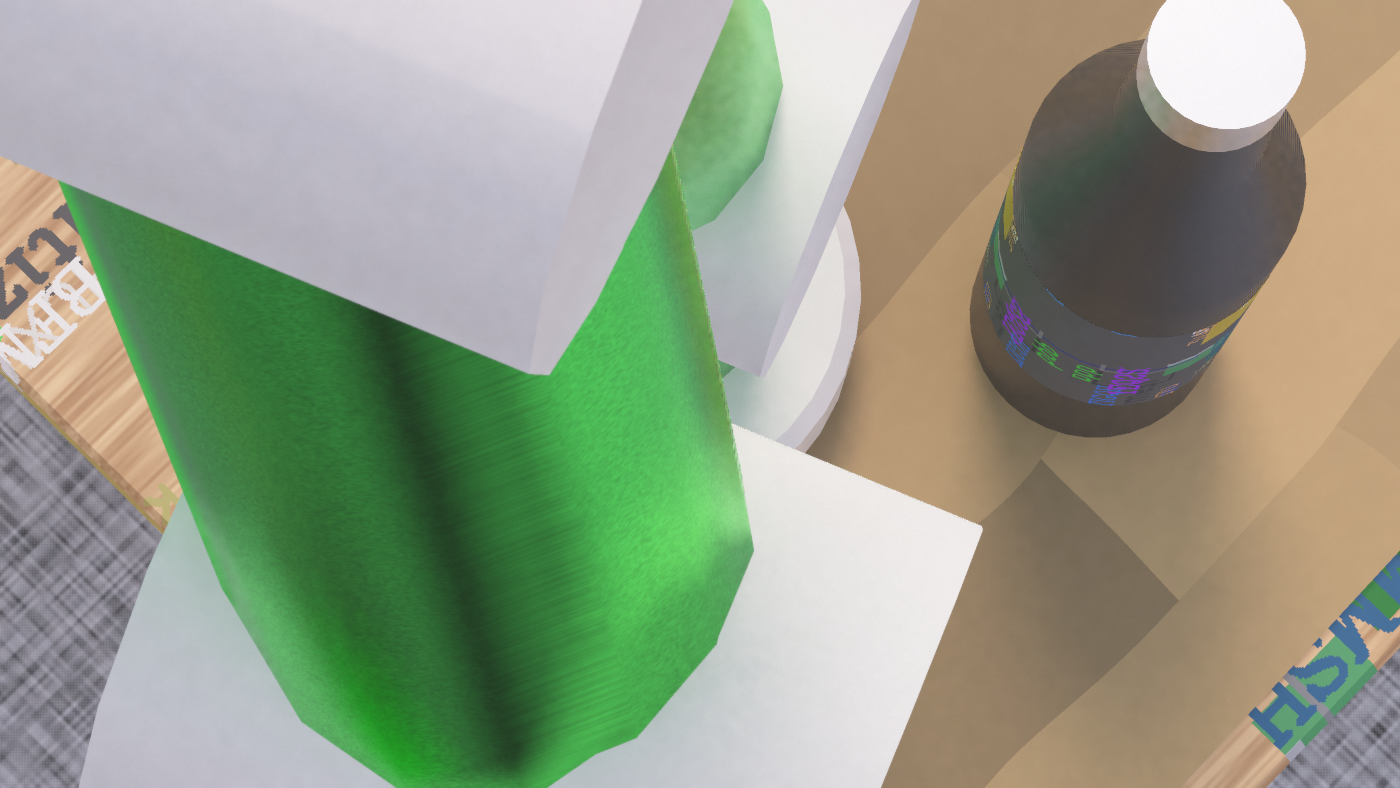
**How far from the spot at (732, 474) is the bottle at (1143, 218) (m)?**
0.368 m

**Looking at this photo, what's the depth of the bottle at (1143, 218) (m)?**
0.842 m

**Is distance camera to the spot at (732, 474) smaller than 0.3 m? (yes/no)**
No

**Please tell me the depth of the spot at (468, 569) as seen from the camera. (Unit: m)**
0.454 m

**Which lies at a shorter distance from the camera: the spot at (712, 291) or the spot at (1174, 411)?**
The spot at (712, 291)

